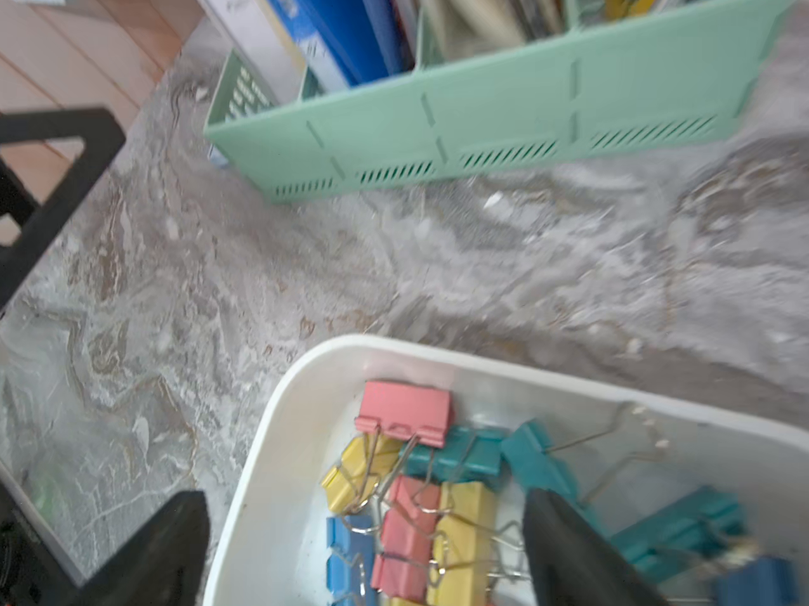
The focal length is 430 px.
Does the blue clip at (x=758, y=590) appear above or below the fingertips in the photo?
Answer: In the photo, the blue clip at (x=758, y=590) is below the fingertips.
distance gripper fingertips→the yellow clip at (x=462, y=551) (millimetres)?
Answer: Something like 134 mm.
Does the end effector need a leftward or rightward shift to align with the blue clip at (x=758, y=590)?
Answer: The answer is right.
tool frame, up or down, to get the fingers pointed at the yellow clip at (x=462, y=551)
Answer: Move the gripper down.
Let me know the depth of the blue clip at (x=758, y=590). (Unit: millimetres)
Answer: Roughly 157 mm.
